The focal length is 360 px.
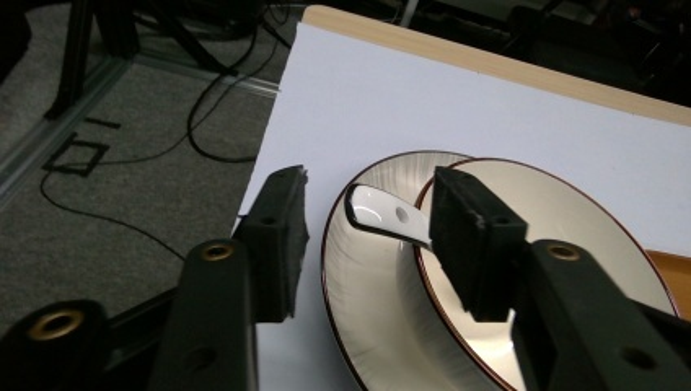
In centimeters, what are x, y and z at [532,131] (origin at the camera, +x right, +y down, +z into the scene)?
(17.2, -6.0, 32.5)

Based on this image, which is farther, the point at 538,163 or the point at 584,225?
the point at 538,163

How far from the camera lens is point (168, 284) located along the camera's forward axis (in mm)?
816

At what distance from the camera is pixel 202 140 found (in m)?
1.10

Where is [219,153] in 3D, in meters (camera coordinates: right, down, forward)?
(-0.388, -0.129, 1.085)

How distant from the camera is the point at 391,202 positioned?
12.5 cm

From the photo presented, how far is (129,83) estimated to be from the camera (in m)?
1.18

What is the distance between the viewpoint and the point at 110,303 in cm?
76.2

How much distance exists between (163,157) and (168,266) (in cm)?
35.6

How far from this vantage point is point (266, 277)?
8.0 cm

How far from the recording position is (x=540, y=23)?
3.572ft

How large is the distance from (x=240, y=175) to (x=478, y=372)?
1018 mm

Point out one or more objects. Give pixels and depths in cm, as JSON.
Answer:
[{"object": "white ceramic spoon", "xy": [390, 217], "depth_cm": 12.3}]

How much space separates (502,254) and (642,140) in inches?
15.71

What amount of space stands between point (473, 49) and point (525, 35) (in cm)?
76.6

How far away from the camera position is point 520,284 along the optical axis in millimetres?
77

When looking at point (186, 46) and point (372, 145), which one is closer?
point (372, 145)
